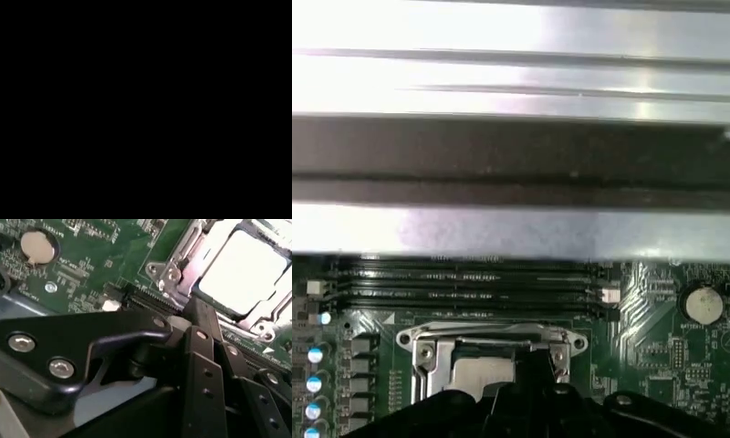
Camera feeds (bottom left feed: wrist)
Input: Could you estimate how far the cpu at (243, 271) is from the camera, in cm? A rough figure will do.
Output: 17 centimetres
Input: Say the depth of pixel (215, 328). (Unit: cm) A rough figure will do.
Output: 13 centimetres
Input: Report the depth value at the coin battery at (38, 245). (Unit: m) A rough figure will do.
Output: 0.18 metres
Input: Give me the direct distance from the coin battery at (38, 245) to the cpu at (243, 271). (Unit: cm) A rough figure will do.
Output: 12 centimetres
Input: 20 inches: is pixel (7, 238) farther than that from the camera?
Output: no
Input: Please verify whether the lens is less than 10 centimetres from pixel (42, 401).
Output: yes
